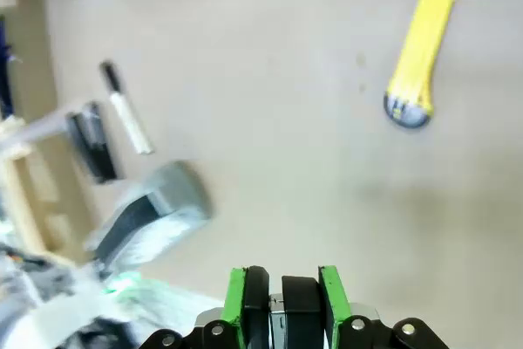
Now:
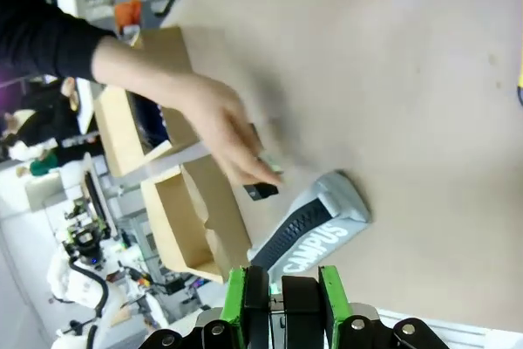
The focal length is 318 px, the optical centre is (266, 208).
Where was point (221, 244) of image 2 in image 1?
[73, 229]
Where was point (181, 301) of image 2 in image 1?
[54, 278]
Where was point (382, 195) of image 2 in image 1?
[223, 192]
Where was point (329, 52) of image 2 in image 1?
[183, 33]
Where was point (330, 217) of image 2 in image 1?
[163, 215]
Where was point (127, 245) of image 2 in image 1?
[1, 218]
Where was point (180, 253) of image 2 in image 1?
[39, 234]
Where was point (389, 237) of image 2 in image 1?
[230, 236]
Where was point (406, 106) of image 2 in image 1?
[254, 100]
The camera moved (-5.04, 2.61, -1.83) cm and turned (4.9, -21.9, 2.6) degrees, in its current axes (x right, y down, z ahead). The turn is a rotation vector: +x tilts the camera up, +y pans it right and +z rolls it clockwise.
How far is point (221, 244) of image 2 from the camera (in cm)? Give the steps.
Same point in image 1: (73, 229)
Lens distortion: too large to triangulate
Estimated depth ≈ 58.8 cm
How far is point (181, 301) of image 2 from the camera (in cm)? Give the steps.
Same point in image 1: (54, 278)
Lens distortion: too large to triangulate
Estimated depth ≈ 255.6 cm
